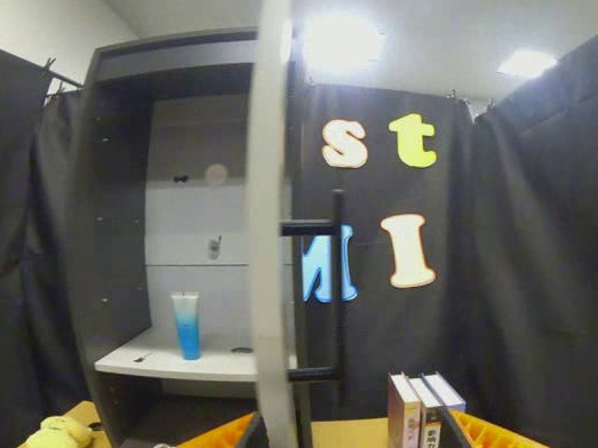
**How much more distant from the viewpoint is the spot at pixel (385, 189) than the cabinet shelf at (178, 361) in cm? Return JSON.**
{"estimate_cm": 77.8}

**Tell me the depth offset from the spot at pixel (516, 340) to the spot at pixel (455, 271). Report lengths in cm. Return JSON.**
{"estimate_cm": 31.8}

**Tell me the distance between the camera and the spot at pixel (237, 306). Report lengths in cm. Return JSON.**
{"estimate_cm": 76.1}

**Camera distance of the spot at pixel (373, 320) in cm? Return JSON.**
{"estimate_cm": 116.4}

**What's the range from the camera to the spot at pixel (470, 401) in cm? Return JSON.**
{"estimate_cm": 102.7}

**How far from the camera would you say the spot at pixel (539, 221) is in cm? Return JSON.**
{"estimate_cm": 97.9}

**What's the straight distance from the spot at pixel (470, 401) over to the cabinet shelf at (178, 361) in cm? Return JSON.**
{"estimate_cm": 99.9}

